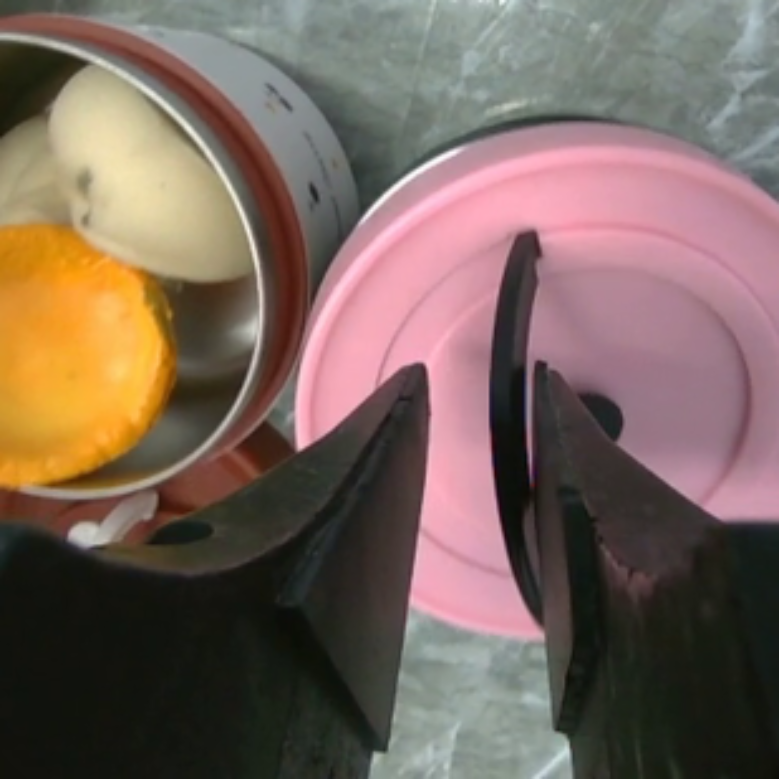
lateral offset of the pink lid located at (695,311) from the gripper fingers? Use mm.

right by 44 mm

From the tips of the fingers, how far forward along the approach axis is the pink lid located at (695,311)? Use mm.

21 mm

